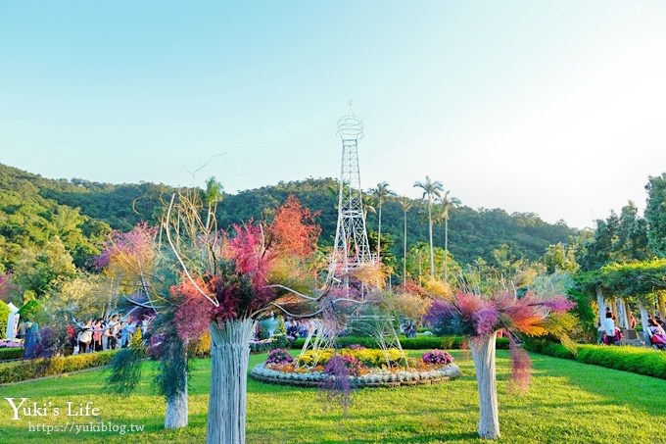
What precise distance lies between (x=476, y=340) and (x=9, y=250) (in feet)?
157

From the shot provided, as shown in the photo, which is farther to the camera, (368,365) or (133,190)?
(133,190)

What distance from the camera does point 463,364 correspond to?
1659cm

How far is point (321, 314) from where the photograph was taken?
470 centimetres

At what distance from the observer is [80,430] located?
7.45m

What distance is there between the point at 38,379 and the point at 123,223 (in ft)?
93.6

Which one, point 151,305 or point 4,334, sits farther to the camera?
point 4,334

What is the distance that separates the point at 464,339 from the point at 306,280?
3.56 meters

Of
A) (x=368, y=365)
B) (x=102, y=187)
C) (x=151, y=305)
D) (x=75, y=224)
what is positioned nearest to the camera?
(x=151, y=305)

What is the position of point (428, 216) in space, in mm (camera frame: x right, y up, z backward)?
(10285, 633, -48875)

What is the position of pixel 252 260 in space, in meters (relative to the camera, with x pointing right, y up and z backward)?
(-0.81, -0.38, -4.57)

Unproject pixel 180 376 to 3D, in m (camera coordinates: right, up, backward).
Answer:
(-1.59, -1.61, -4.73)

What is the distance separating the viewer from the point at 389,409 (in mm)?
9172

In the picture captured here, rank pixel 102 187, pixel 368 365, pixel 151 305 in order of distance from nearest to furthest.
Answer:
pixel 151 305, pixel 368 365, pixel 102 187

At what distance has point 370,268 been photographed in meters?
4.69

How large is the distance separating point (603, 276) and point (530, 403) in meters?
14.3

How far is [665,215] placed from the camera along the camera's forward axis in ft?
89.6

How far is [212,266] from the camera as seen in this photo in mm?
4598

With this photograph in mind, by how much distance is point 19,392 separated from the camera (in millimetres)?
10766

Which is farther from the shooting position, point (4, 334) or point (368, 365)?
point (4, 334)

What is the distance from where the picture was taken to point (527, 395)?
10242 mm

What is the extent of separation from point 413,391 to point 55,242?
35963 millimetres

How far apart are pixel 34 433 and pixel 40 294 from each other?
3305cm
